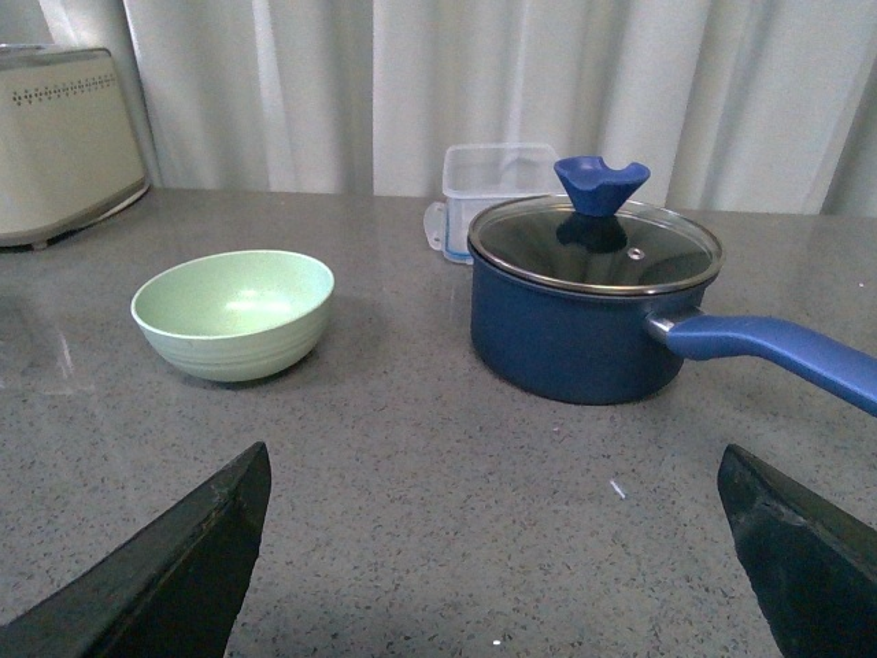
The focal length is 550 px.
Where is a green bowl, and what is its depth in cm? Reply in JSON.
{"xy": [236, 313], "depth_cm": 43.4}
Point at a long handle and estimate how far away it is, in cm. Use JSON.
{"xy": [781, 350], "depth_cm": 24.8}
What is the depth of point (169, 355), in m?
0.343
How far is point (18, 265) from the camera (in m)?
0.548
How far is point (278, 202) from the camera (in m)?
0.727
